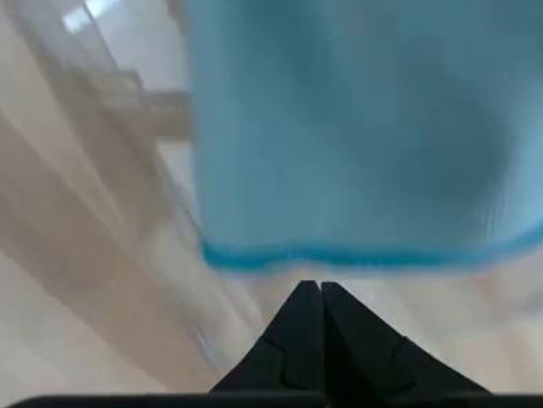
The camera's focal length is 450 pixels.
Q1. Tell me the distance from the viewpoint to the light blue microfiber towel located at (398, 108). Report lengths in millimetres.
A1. 119 millimetres.

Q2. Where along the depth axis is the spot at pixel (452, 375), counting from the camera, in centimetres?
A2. 6.2 centimetres.

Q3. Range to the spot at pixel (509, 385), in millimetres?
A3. 167 millimetres.

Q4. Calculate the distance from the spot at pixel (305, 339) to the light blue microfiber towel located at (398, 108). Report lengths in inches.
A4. 2.8 inches.

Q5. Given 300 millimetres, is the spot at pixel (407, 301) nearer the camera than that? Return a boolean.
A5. True

